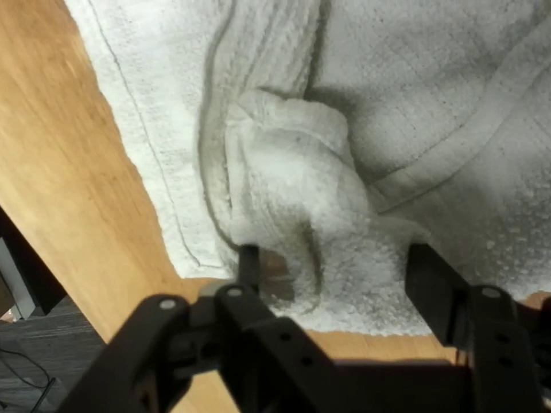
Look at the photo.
| depth of the towel seen at x=291, y=155 (centimeters) | 15.4 |
| the point at x=262, y=316 depth value (centimeters) | 10.8 |
| the point at x=170, y=100 observed depth (centimeters) | 19.9 |
| depth of the point at x=449, y=125 (centimeters) | 16.4 |
| the point at x=194, y=86 depth value (centimeters) | 18.9 |
| farther of the point at x=431, y=305 and the point at x=2, y=216 | point at x=2, y=216 |
| the point at x=154, y=178 depth (centimeters) | 22.1 |
